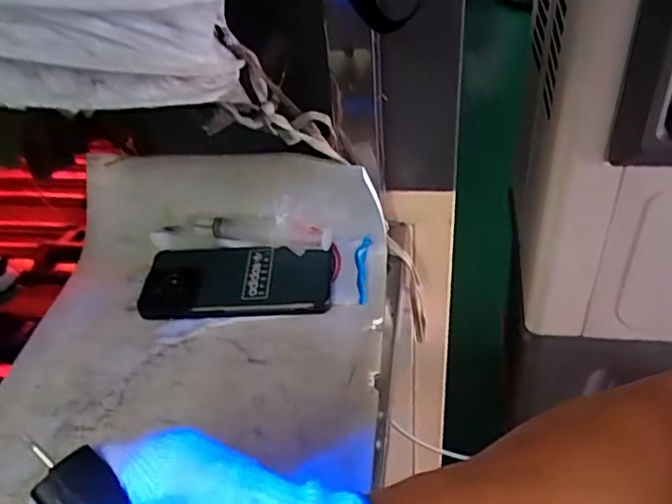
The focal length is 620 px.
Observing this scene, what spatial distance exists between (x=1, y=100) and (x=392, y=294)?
1.159 feet

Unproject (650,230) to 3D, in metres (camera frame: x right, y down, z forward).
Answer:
(0.356, -0.024, 0.687)

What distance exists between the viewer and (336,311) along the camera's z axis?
53.1 centimetres

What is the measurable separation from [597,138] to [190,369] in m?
0.453

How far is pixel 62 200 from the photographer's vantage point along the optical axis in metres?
0.759

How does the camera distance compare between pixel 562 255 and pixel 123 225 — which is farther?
pixel 562 255

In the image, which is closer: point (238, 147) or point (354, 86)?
point (238, 147)

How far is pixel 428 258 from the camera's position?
681 mm

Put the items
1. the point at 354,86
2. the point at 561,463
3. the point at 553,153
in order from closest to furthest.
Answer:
1. the point at 561,463
2. the point at 553,153
3. the point at 354,86

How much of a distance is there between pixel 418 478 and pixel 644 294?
557mm

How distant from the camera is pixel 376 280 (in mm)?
574

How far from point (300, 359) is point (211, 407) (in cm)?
7.7

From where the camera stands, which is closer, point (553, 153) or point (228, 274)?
point (228, 274)

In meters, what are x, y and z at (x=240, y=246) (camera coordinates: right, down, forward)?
(-0.088, -0.005, 0.579)

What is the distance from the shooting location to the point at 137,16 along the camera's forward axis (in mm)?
340

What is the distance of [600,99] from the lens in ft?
1.959

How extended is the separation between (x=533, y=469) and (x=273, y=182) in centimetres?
34.7

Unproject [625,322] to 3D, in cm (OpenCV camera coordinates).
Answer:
(36.8, 9.0, 77.4)

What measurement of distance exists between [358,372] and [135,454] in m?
0.230

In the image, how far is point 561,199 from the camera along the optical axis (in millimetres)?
682

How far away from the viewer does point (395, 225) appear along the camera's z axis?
25.03 inches

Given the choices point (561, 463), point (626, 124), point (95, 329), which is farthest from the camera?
point (626, 124)

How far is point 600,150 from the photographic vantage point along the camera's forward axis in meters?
0.630
